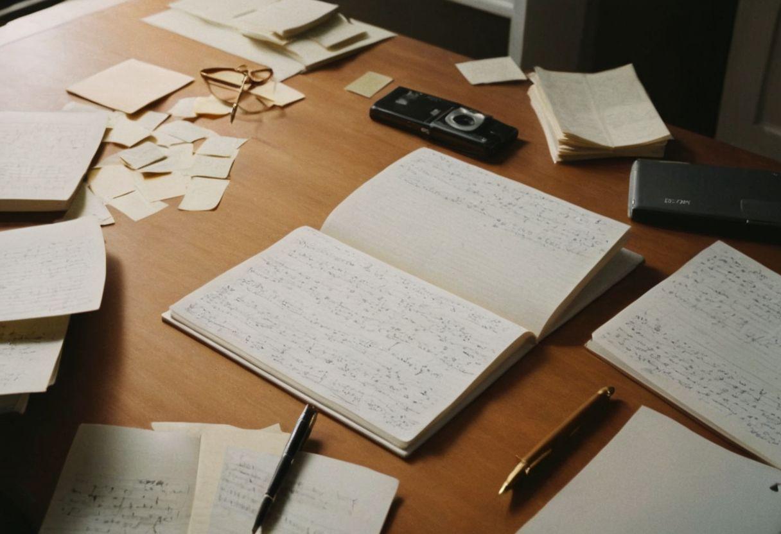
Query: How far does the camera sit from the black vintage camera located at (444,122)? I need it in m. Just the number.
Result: 0.885
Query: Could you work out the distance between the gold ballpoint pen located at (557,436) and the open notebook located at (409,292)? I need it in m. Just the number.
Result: 0.141
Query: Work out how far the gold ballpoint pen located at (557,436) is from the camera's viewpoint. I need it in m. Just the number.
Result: 0.632
